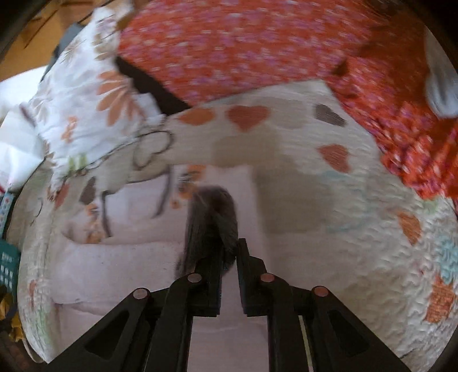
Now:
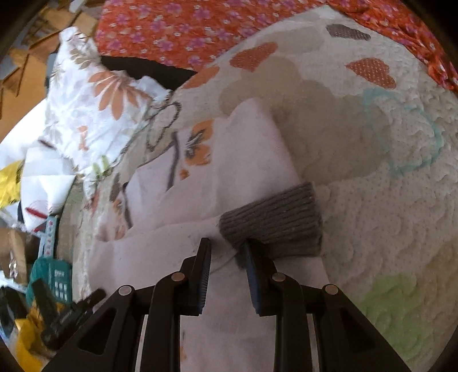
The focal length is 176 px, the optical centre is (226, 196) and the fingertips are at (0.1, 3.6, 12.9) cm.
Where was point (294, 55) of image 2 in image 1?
[281, 129]
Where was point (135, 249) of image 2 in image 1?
[118, 257]
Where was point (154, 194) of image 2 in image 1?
[142, 213]
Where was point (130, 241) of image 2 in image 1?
[115, 249]
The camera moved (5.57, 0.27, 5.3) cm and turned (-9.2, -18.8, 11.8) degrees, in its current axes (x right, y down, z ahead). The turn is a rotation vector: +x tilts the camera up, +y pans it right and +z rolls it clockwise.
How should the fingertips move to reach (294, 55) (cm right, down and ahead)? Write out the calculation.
Match in image 1: (281, 129)
Lens distortion: too large to triangulate
Estimated depth: about 16.5 cm
Right of the camera: about 9.2 cm
Down from the camera: about -18.8 cm
Offset = (right, down, depth) - fingertips = (9.2, -18.8, 16.5) - (0.1, 3.6, 12.9) = (9.1, -22.4, 3.6) cm
If I closed now, would that point be between the fingertips? no
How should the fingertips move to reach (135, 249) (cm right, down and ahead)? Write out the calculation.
Match in image 1: (118, 257)
Lens distortion: large, but it mostly cancels out here
With the camera's turn undone = (118, 257) rotated by (9.2, 18.8, -11.8) degrees = (198, 234)
Disparity in x = 198 - 135 = 63 px
Pixels from centre = 198 - 226 = -28 px
Depth = (focal length * move right - pixels from centre * move ahead) / disparity = (176 * 5.57 - (-28) * 5.3) / 63 = (980.32 - (-148.4)) / 63 = 1128.72 / 63 = 17.9 cm
Right of the camera: about -10.6 cm
Down from the camera: about 6.2 cm
Offset = (right, down, depth) - fingertips = (-10.6, 6.2, 17.9) - (0.1, 3.6, 12.9) = (-10.7, 2.6, 5.0) cm
If I closed now, would that point be between the fingertips? no
